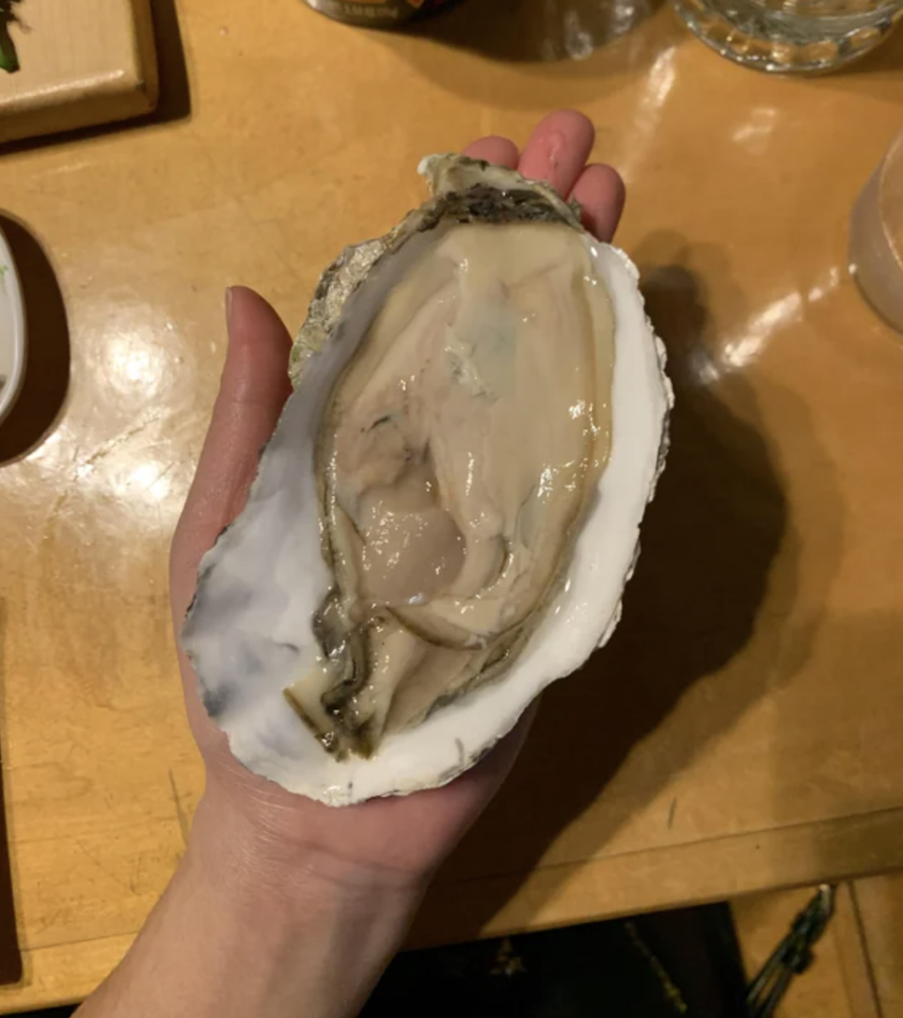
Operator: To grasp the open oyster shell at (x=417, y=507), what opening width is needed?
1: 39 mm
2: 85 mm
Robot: 2: 85 mm
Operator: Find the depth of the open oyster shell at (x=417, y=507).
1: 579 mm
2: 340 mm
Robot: 2: 340 mm
